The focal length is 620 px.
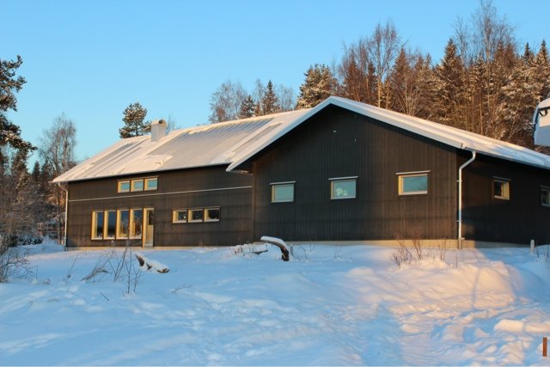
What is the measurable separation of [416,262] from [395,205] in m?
6.32

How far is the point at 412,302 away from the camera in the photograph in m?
9.92

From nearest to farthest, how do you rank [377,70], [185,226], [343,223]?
[343,223] → [185,226] → [377,70]

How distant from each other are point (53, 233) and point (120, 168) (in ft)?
99.3

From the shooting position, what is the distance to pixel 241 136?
27344 millimetres

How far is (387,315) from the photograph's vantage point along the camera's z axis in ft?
28.9

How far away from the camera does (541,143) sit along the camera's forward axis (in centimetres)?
881

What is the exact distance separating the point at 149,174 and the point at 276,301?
63.4 ft

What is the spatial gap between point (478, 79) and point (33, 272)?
27.7 meters

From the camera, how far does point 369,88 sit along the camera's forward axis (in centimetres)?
3866

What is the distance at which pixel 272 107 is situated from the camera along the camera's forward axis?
175 feet

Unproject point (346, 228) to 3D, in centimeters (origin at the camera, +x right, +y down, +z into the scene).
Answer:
(234, 146, 2017)

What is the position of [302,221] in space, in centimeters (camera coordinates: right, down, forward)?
(96, 131, 2134)

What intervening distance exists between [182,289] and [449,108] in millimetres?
32912

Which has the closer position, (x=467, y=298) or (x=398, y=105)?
(x=467, y=298)

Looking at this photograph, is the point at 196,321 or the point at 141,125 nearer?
the point at 196,321

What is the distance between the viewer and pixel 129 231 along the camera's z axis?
91.2 feet

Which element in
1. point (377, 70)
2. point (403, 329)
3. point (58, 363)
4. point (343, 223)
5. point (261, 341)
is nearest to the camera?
point (58, 363)

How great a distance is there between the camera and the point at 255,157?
2264cm

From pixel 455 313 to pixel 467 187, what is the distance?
32.0ft

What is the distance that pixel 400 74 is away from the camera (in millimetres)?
38031

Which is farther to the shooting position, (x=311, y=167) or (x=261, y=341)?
(x=311, y=167)

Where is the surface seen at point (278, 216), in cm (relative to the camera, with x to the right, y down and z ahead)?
(14, 117, 2209)
